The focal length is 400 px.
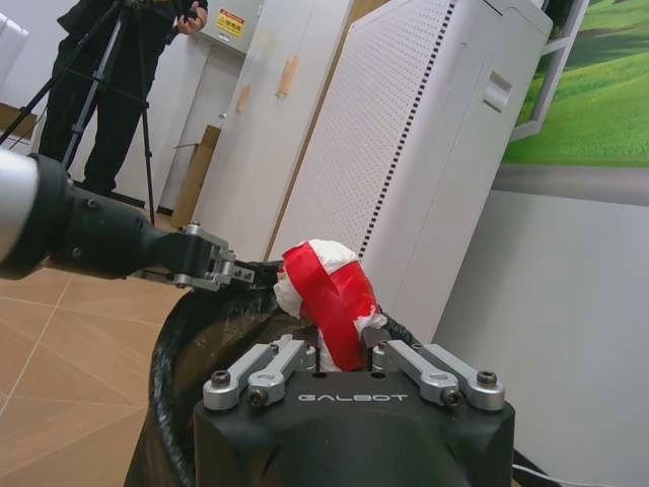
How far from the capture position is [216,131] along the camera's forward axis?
8.986ft

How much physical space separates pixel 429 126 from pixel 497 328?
1.924 ft

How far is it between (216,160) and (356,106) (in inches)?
65.20

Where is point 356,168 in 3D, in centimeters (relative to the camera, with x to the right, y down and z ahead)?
(9.2, -19.8, 99.8)

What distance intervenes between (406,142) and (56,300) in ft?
3.106

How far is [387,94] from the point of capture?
0.962 metres

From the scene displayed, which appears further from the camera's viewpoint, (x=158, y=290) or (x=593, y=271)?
(x=158, y=290)

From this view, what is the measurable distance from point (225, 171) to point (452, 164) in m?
1.564

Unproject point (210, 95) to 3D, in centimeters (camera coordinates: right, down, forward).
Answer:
(-85.0, -118.1, 307.6)

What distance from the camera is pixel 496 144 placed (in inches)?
37.41

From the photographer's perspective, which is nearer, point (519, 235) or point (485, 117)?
point (485, 117)

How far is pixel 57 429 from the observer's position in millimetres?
594

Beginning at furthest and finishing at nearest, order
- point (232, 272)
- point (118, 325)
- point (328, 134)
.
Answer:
1. point (328, 134)
2. point (118, 325)
3. point (232, 272)

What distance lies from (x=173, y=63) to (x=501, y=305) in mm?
2866

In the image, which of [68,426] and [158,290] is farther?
[158,290]

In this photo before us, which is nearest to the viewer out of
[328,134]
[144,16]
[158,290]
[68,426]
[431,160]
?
[68,426]

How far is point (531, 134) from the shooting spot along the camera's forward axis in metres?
1.148

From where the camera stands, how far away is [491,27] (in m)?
0.865

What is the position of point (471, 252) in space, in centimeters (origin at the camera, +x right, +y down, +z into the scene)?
(46.8, 1.4, 122.8)

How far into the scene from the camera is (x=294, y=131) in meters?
1.425

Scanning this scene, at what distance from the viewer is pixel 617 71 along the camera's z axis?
38.63 inches

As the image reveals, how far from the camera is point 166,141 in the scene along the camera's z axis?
3026mm

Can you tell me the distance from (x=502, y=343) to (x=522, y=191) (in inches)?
16.99
